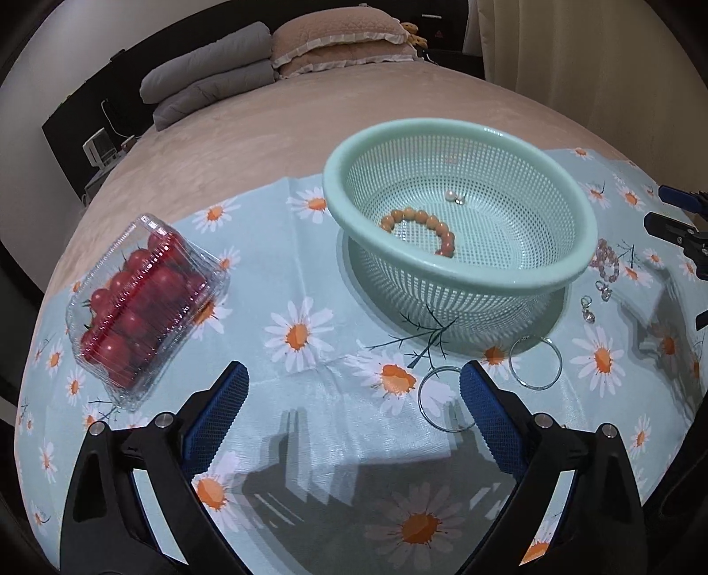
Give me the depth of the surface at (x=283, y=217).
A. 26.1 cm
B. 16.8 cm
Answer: A
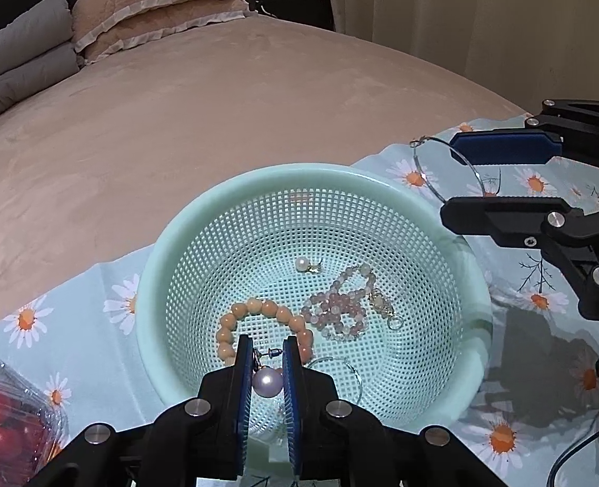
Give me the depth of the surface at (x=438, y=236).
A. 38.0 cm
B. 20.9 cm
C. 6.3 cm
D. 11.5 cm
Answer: B
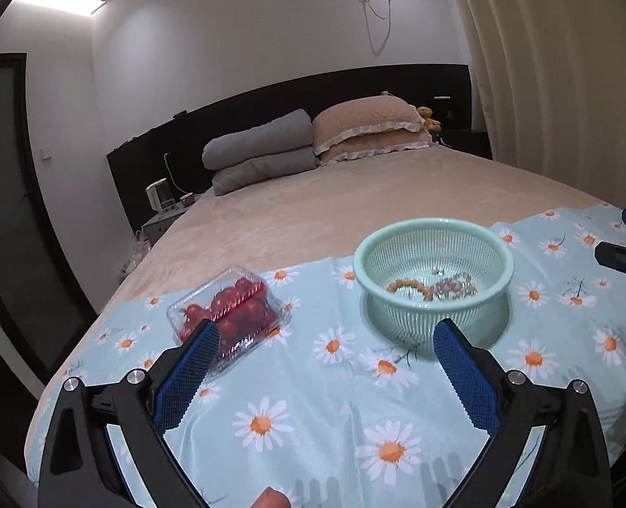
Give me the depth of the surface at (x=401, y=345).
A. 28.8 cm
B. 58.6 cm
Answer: A
